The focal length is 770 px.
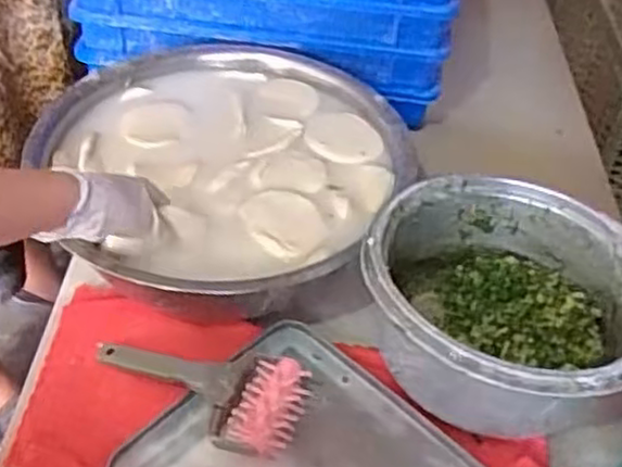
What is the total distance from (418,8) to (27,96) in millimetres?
578

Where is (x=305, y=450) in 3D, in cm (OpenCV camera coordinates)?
(-0.5, 18.5, 65.6)

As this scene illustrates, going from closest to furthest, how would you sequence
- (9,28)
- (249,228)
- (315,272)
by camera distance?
1. (315,272)
2. (249,228)
3. (9,28)

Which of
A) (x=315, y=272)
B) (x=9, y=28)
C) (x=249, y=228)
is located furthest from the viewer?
(x=9, y=28)

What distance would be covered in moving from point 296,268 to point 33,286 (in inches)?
46.98

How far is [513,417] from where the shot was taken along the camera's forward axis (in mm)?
622

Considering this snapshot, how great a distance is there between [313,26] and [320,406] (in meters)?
0.46

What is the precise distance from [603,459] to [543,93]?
544 mm

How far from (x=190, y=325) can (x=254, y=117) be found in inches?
9.76

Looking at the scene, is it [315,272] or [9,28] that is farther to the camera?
[9,28]

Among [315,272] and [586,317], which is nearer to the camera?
[315,272]

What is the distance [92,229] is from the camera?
1.974ft

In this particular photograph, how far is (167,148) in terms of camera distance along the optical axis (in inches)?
31.39

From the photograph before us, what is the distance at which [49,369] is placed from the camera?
700mm

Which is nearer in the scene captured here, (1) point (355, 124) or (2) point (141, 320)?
(2) point (141, 320)

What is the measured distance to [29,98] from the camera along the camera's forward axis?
3.627 feet

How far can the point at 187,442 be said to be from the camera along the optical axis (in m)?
0.65

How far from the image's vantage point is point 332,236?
720 millimetres

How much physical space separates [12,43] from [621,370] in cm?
84.9

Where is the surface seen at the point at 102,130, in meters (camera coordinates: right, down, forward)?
(-0.221, -0.109, 0.808)

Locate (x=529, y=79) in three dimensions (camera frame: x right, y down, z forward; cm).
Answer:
(30.2, -21.3, 107.9)

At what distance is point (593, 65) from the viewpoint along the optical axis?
1.50 m

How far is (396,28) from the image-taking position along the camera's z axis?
0.89 metres
